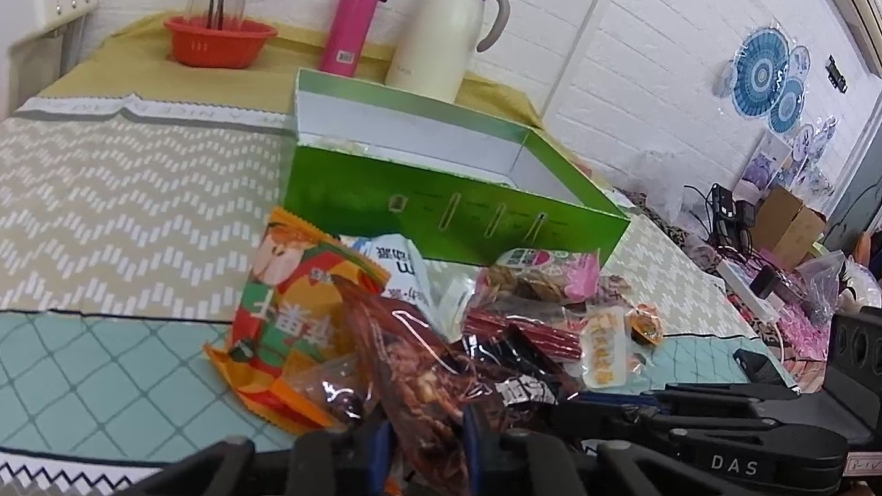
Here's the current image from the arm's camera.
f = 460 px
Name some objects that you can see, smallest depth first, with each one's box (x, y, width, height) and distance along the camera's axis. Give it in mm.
- orange snack bag: [205, 207, 184, 227]; 203 mm
- white snack bag: [341, 234, 100, 98]; 263 mm
- green box: [283, 69, 346, 196]; 268 mm
- white snack bag: [580, 306, 48, 84]; 282 mm
- red snack package: [463, 308, 119, 54]; 284 mm
- black smartphone: [734, 349, 54, 38]; 407 mm
- red plastic bowl: [164, 16, 114, 53]; 502 mm
- cardboard box: [750, 186, 75, 84]; 1287 mm

